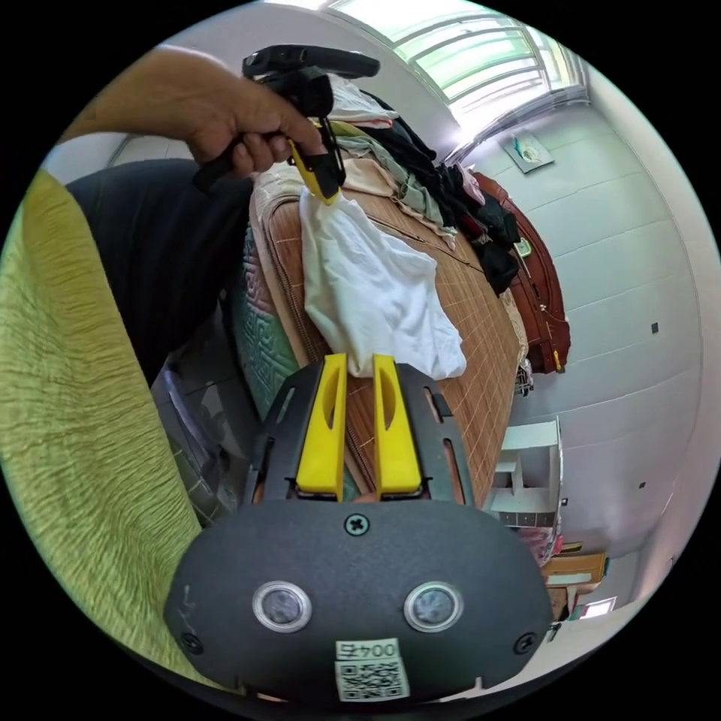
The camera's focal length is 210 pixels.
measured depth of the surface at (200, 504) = 18.3 cm.
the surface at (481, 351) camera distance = 84.8 cm.
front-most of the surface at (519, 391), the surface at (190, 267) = The surface at (190, 267).
